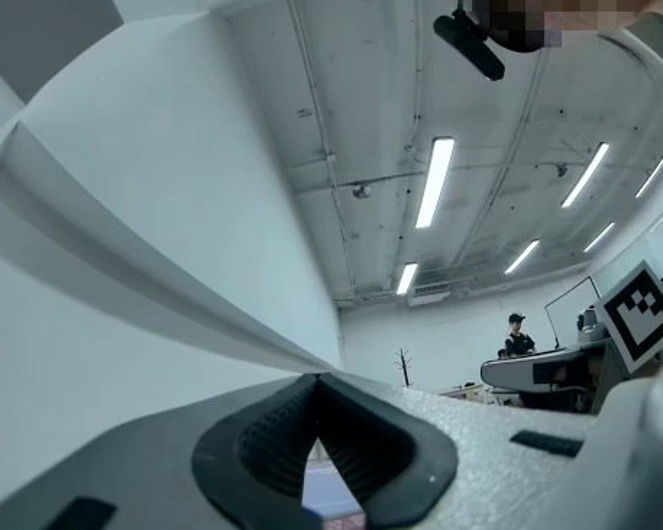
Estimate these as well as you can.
distance camera to pixel (323, 213):
2718 mm
distance from camera to pixel (339, 257):
3622 mm
pixel (241, 238) depth value:
923 mm
farther target (pixel (170, 194), pixel (503, 155)):
Pixel (503, 155)
pixel (193, 288) vs pixel (222, 138) nearer:
Pixel (193, 288)
Euclidean pixel (323, 213)–pixel (339, 257):
1067 mm
